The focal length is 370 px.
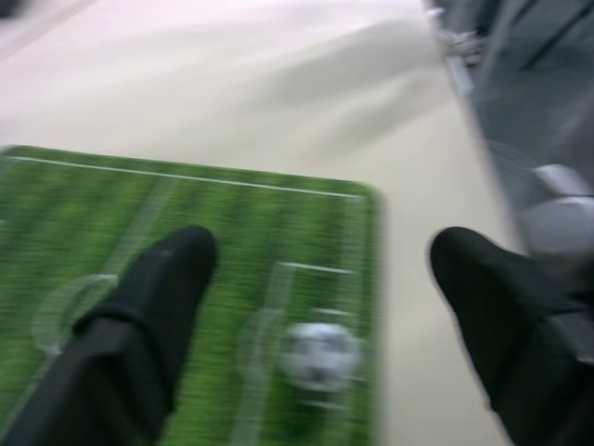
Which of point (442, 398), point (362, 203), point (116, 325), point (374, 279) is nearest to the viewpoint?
point (116, 325)

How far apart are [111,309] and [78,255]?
4.85 inches

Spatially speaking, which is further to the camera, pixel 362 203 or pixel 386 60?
pixel 386 60

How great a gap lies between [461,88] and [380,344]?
0.22m

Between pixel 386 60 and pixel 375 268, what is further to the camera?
pixel 386 60

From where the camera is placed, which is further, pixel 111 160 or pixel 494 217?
pixel 111 160

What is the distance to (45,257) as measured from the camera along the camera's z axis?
0.17 metres

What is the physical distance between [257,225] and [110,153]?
0.12m

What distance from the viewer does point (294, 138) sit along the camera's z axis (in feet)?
0.76

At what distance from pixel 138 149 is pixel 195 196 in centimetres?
6.9

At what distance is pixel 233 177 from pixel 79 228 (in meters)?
0.08

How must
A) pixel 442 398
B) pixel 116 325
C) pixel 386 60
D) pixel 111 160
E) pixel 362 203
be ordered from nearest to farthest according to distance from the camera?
pixel 116 325 → pixel 442 398 → pixel 362 203 → pixel 111 160 → pixel 386 60

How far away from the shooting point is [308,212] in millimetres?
182

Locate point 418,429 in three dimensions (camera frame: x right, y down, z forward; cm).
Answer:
(3.8, 6.4, 11.3)

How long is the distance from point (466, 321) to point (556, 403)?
2.6 centimetres

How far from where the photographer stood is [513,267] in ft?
0.24

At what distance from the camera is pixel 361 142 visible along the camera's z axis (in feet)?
0.74

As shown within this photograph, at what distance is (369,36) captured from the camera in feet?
1.14

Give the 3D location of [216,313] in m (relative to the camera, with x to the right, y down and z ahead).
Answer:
(-0.032, 0.035, 0.144)

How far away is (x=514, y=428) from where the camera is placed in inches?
2.70

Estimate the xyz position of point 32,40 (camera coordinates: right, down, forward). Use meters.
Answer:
(-0.278, -0.194, 0.381)

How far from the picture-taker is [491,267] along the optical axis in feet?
0.25

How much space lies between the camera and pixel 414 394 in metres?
0.12
